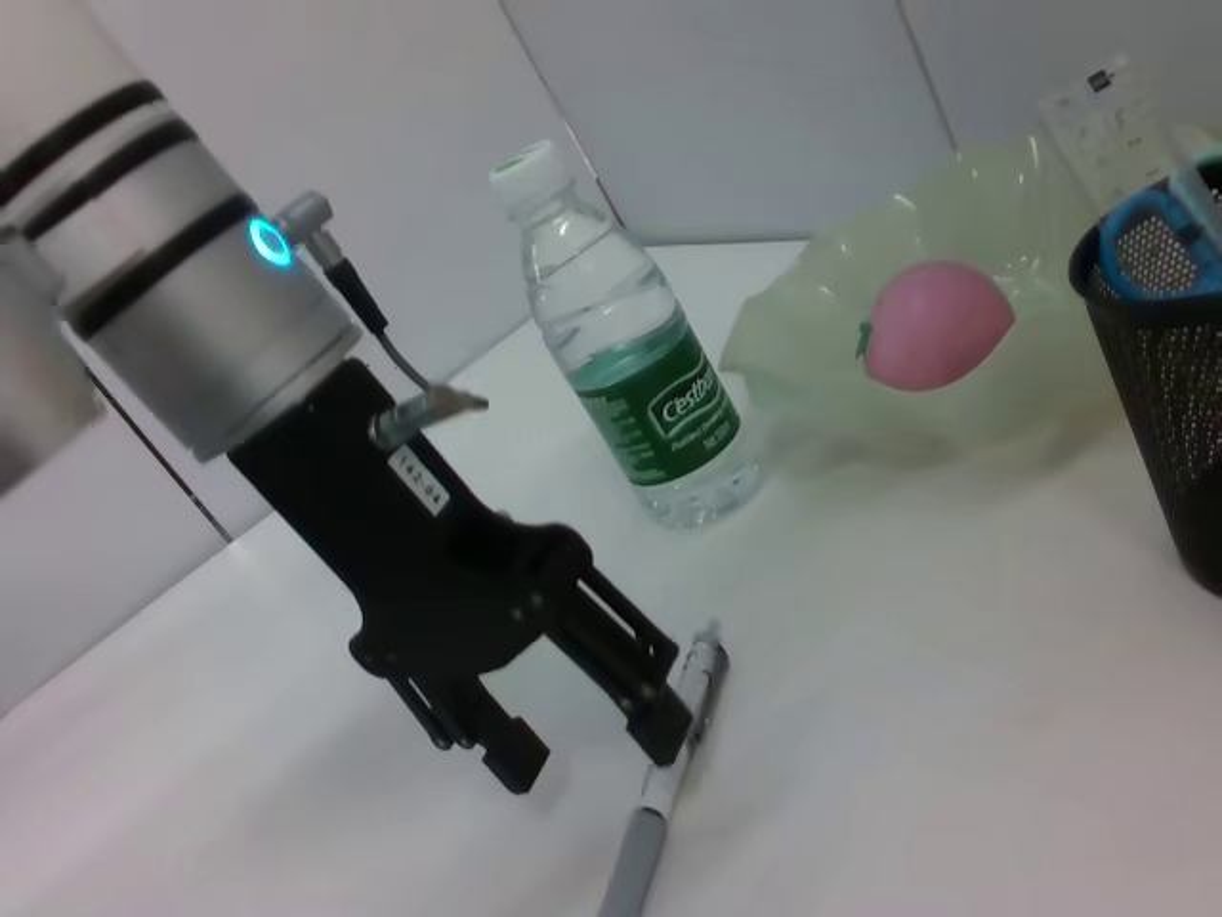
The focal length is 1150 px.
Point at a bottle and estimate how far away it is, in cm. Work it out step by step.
Position in the image: (640, 363)
Edges: (518, 155), (720, 515)
Span in pixels = sqrt((720 - 518)^2 + (515 - 155)^2) = 413 px
Real span: about 18.0 cm
Depth = focal length * real span / span in pixels = 1150 * 18.0 / 413 = 50.1 cm
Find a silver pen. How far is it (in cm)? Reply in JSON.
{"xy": [665, 780], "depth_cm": 39.2}
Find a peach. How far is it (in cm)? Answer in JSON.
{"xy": [936, 321], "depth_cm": 46.5}
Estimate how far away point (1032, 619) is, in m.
0.38
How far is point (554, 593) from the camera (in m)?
0.33
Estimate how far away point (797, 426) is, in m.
0.56
